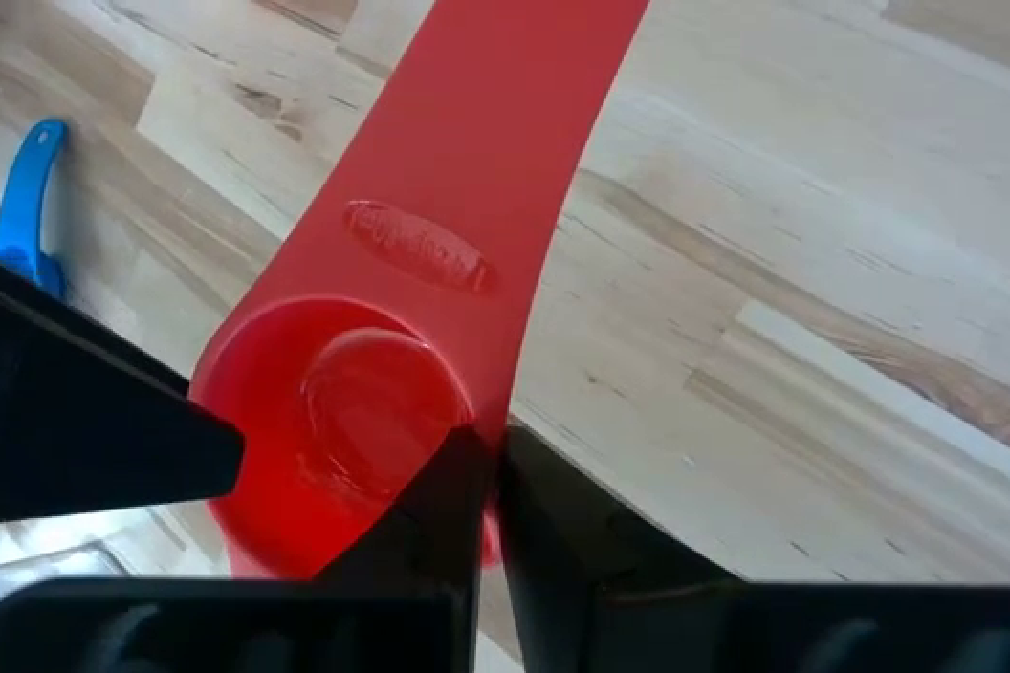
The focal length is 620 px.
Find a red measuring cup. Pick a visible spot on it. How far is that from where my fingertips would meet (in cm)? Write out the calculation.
Where the fingertips would meet: at (496, 457), depth ≈ 11.0 cm
Red measuring cup: at (360, 360), depth ≈ 12.6 cm
Forward = object depth - fingertip depth = 12.6 - 11.0 = 1.6 cm
Right of the fingertips ≈ -2.6 cm
Down from the fingertips ≈ -1.7 cm
Distance = √(forward² + right² + down²) = √(1.6² + (-2.6)² + (-1.7)²) = 3.5 cm
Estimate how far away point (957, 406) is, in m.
0.19
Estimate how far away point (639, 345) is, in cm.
23.5
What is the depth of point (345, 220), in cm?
10.6
